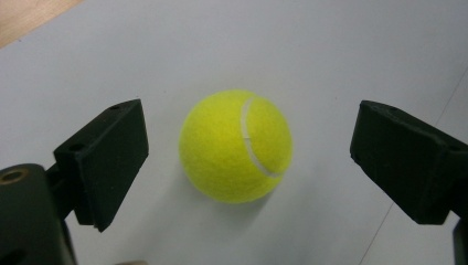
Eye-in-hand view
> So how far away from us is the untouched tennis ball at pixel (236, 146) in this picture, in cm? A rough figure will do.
11
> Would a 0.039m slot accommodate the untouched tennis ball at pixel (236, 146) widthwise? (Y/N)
N
